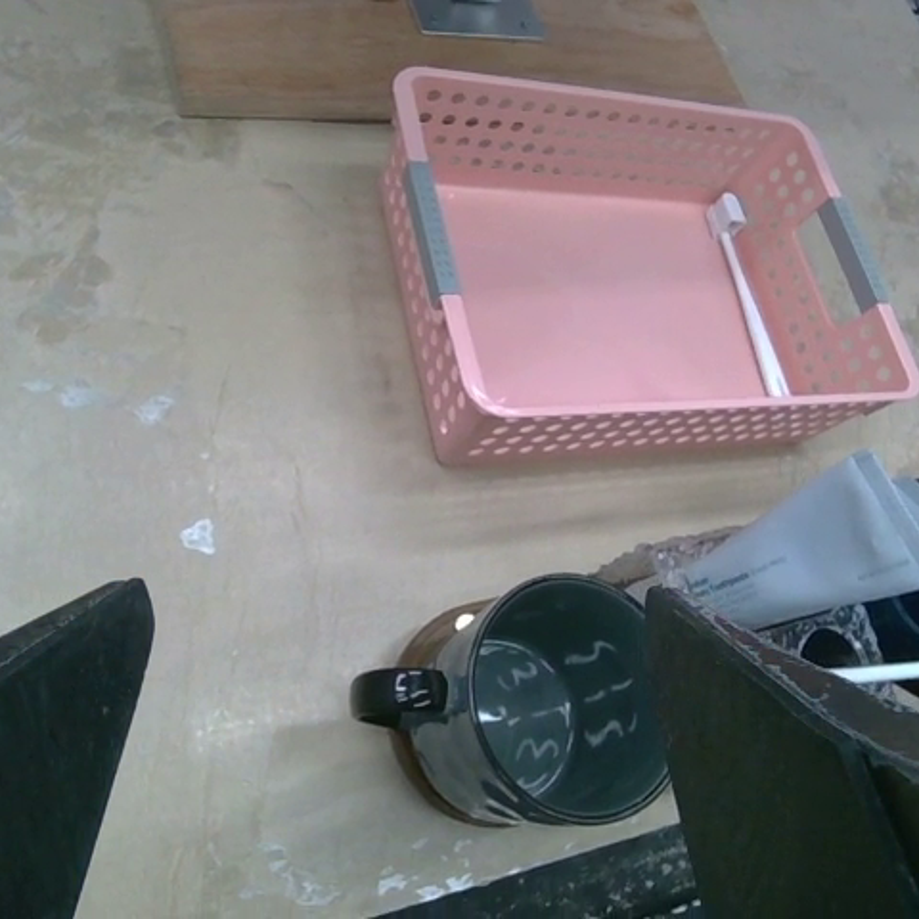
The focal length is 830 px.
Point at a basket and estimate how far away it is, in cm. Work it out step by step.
Position in the image: (552, 182)
Opposite edges: (637, 96), (662, 451)
Size in pixels = sqrt((662 - 637)^2 + (451 - 96)^2) = 356 px
True size: about 21.6 cm
Depth = focal length * true size / size in pixels = 830 * 21.6 / 356 = 50.4 cm
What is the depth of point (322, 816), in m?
0.36
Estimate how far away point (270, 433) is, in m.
0.43
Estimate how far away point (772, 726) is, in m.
0.09
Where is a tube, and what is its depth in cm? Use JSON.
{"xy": [833, 550], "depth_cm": 28.8}
